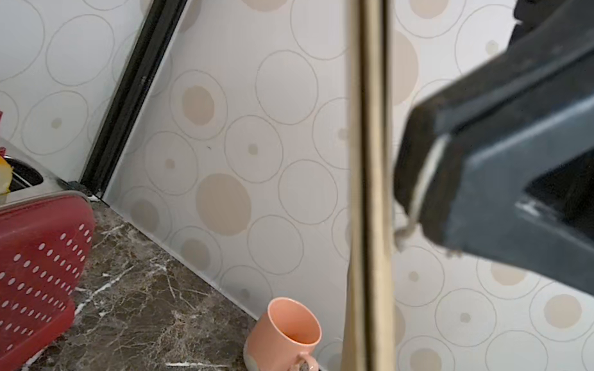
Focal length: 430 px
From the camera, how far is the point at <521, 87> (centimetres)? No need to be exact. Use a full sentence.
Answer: The point at <521, 87> has a depth from the camera of 6 centimetres.
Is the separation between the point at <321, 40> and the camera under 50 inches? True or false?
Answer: True.
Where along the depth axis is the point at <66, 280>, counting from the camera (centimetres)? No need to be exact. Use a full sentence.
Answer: Seen from the camera, the point at <66, 280> lies at a depth of 50 centimetres.
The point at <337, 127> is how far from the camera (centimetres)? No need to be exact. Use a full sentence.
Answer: The camera is separated from the point at <337, 127> by 71 centimetres.
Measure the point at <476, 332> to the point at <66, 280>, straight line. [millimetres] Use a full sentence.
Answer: The direct distance between the point at <476, 332> and the point at <66, 280> works out to 585 millimetres.
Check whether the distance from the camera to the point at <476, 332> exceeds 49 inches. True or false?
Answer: False.
